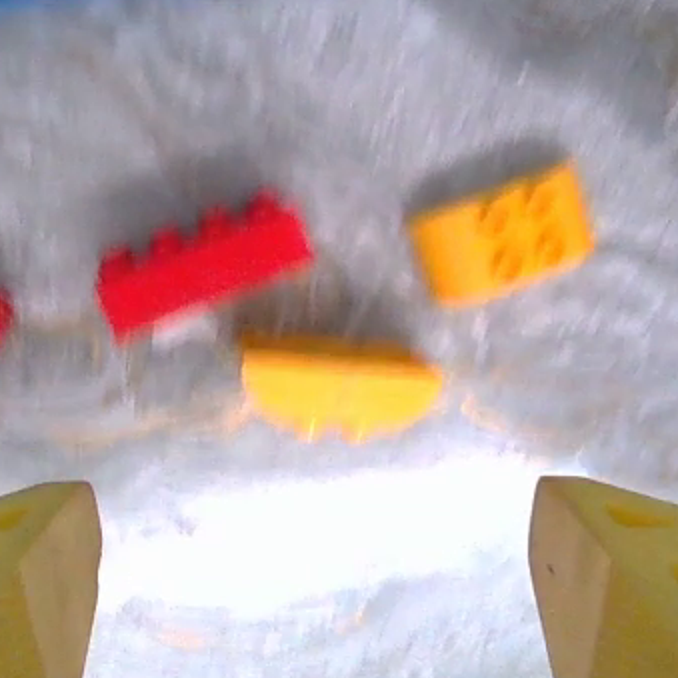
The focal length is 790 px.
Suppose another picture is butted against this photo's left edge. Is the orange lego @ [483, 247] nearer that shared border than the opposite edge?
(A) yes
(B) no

(B)

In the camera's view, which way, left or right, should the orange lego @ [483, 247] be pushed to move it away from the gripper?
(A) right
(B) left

(A)

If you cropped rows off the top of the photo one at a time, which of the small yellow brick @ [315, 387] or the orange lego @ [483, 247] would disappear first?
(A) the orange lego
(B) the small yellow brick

(A)

